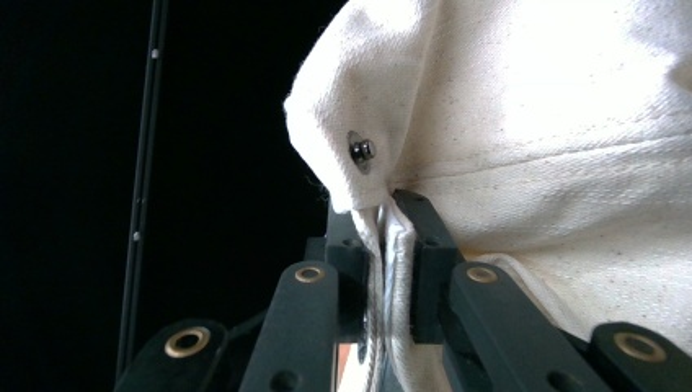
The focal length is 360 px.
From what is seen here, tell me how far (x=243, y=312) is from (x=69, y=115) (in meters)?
0.77

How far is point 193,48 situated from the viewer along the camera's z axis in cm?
103.7

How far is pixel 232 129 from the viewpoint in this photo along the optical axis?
3.646 ft

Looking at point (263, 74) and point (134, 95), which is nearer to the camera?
point (134, 95)

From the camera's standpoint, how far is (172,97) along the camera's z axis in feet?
3.37

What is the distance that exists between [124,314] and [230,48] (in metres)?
0.85

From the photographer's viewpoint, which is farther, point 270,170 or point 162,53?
point 270,170

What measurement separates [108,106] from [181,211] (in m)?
0.35

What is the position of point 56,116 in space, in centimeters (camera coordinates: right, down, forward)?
(-75.2, -20.9, 91.7)

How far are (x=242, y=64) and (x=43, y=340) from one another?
3.137 ft

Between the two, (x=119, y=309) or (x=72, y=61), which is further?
(x=119, y=309)

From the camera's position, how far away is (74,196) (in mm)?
957

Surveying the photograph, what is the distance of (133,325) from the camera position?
41.06 inches

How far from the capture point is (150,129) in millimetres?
1009

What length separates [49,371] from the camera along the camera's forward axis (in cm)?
96.6

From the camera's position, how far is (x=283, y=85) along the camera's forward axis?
3.827ft

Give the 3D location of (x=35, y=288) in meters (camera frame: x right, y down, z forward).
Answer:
(-0.823, 0.243, 0.935)
